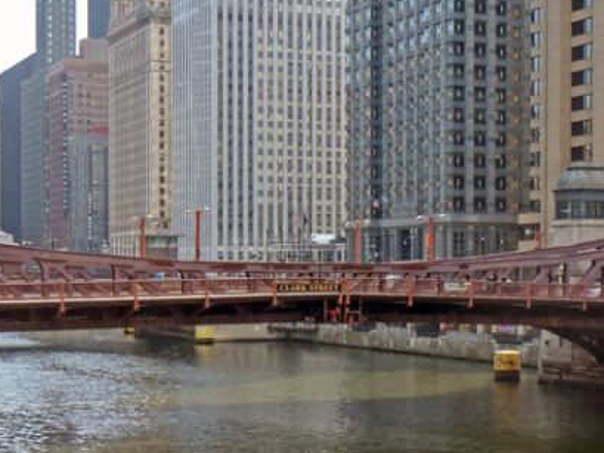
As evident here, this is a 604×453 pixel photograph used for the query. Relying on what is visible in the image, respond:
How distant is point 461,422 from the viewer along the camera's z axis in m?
78.7

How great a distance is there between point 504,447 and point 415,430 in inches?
287

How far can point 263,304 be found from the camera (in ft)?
256

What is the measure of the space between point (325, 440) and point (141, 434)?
33.0ft

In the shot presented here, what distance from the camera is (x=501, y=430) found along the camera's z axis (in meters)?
75.7

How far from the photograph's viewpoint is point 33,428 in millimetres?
76384

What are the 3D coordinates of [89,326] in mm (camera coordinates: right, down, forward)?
(-11259, 5316, 72335)

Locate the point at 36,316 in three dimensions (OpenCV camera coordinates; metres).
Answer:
(-13.83, 4.69, 71.07)

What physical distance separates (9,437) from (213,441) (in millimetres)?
11061

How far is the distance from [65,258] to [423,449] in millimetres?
21186

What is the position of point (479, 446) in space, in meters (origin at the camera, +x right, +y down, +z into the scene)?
(9.04, 11.23, 69.84)

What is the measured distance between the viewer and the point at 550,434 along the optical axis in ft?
243

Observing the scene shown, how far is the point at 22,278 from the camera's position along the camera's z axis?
75.1 meters

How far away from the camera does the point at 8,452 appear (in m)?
67.4

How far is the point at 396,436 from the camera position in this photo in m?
73.5

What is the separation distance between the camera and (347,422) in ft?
259

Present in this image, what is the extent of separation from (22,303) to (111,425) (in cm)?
1303

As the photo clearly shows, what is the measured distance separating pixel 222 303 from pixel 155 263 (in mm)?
4262
